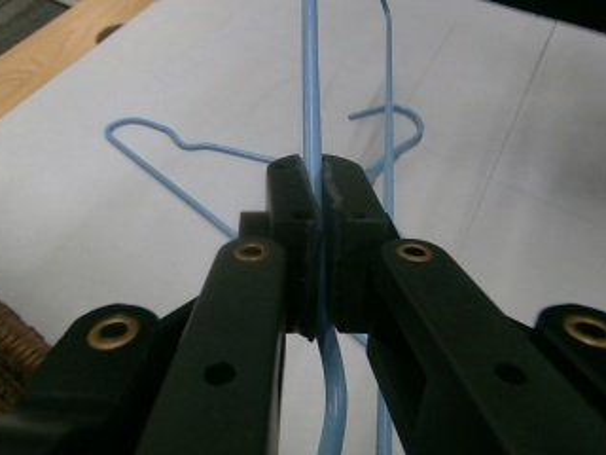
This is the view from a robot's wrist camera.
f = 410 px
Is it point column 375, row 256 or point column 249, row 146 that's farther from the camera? point column 249, row 146
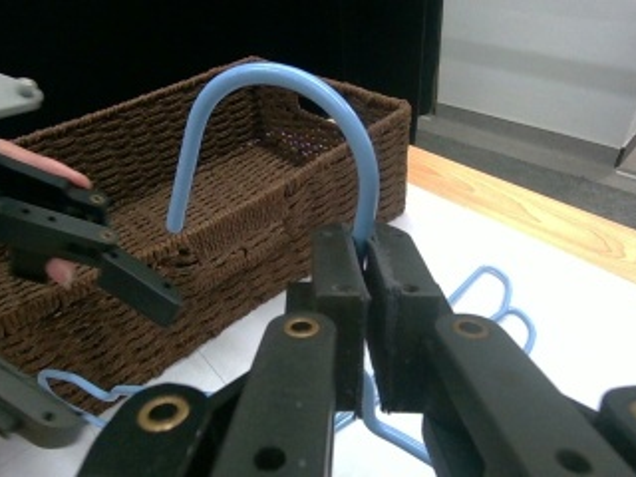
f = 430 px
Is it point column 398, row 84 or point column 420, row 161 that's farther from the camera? point column 398, row 84
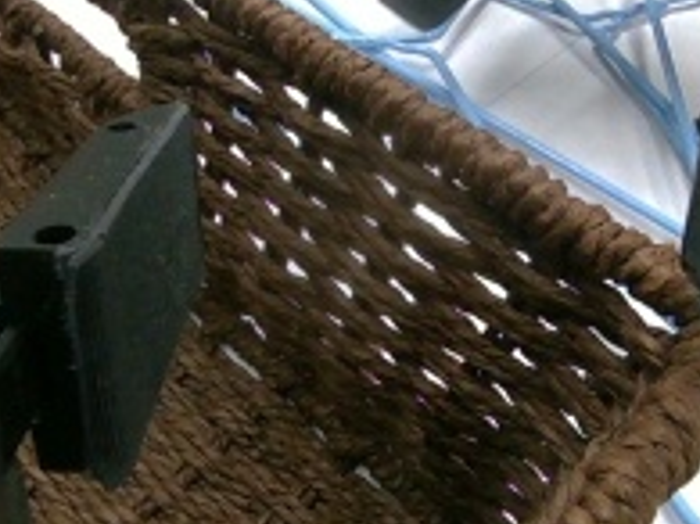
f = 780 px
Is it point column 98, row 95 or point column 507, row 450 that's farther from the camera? point column 98, row 95
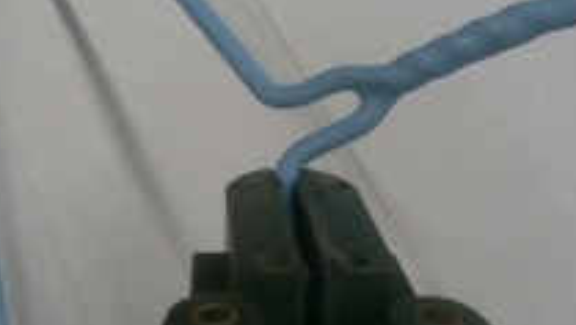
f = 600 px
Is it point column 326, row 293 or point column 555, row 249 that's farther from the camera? point column 555, row 249
